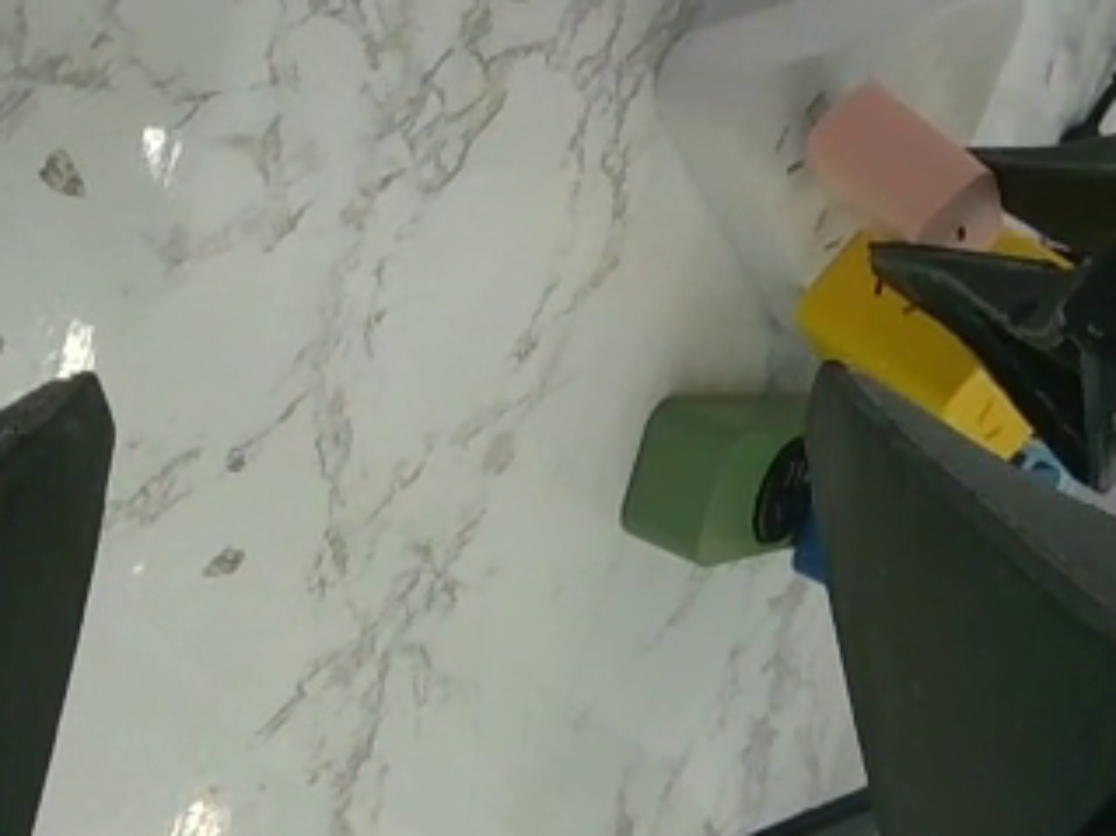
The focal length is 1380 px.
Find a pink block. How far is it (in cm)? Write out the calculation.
Position in the image: (886, 162)
Edges: (870, 227), (943, 132)
Span in the image = √((943 − 870)² + (227 − 132)²) = 120 px
Actual span ≈ 3.0 cm
Depth = focal length × actual span ÷ span in the image = 1380 × 3.0 ÷ 120 = 34.5 cm
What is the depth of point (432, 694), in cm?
38.3
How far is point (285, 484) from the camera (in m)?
0.315
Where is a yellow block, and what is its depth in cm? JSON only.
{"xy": [855, 320], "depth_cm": 39.0}
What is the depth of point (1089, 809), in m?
0.081
